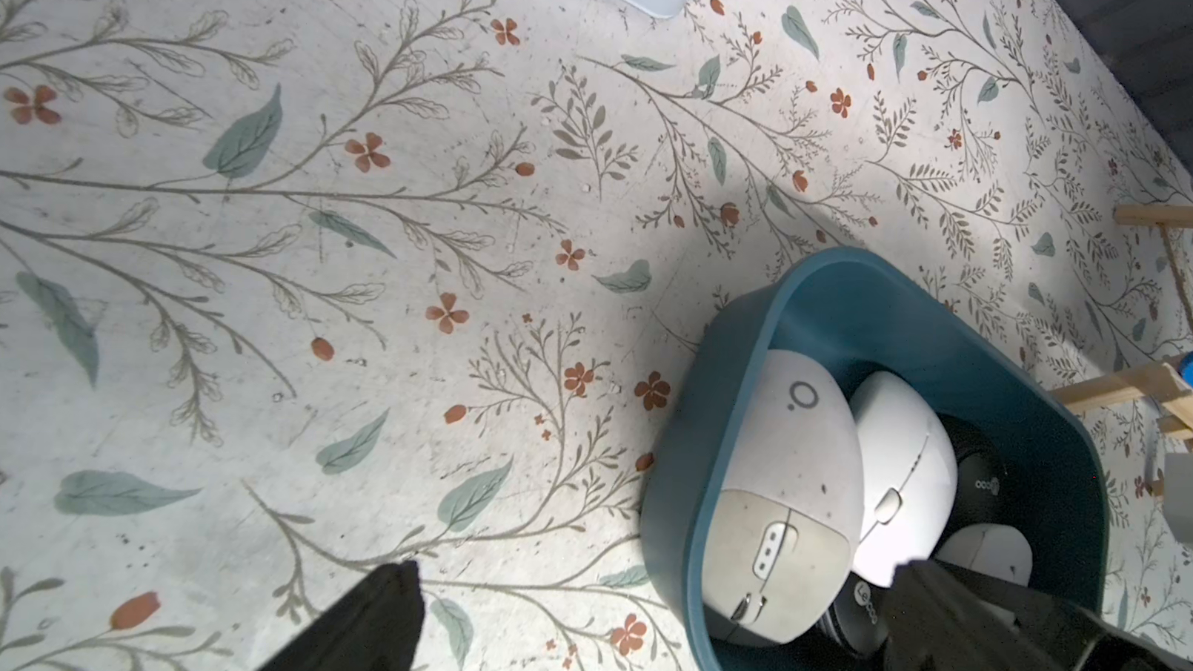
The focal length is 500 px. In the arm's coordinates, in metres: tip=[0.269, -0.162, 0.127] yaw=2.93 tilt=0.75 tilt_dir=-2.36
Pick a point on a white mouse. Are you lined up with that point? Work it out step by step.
White mouse: pixel (784, 529)
Where the gripper would land, going straight down: (516, 479)
Offset right in the picture ≈ 0.077 m
Offset up in the picture ≈ -0.011 m
Picture right, in the arm's axes = (cos(yaw), sin(yaw)) = (cos(2.93), sin(2.93)) = (-0.978, 0.210)
Picture up, in the arm's axes = (-sin(yaw), cos(yaw)) = (-0.210, -0.978)
Move = offset right × picture right + offset up × picture up = 0.077 × (-0.978, 0.210) + (-0.011) × (-0.210, -0.978) = (-0.073, 0.027) m
Target = tip + move = (0.269, -0.162) + (-0.073, 0.027) = (0.196, -0.135) m
Length of the move = √((-0.073)² + 0.027²) = 0.078 m
Lined up (within 0.02 m)? 0.078 ≥ 0.02, so no
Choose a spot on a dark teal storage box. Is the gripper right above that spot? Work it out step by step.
Dark teal storage box: pixel (848, 312)
Where the gripper would land, going straight down: (516, 479)
Offset right in the picture ≈ 0.148 m
Offset up in the picture ≈ 0.067 m
Picture right, in the arm's axes = (cos(yaw), sin(yaw)) = (cos(2.93), sin(2.93)) = (-0.978, 0.210)
Picture up, in the arm's axes = (-sin(yaw), cos(yaw)) = (-0.210, -0.978)
Move = offset right × picture right + offset up × picture up = 0.148 × (-0.978, 0.210) + 0.067 × (-0.210, -0.978) = (-0.159, -0.034) m
Target = tip + move = (0.269, -0.162) + (-0.159, -0.034) = (0.110, -0.196) m
Length of the move = √((-0.159)² + (-0.034)²) = 0.163 m
Lined up (within 0.02 m)? 0.163 ≥ 0.02, so no
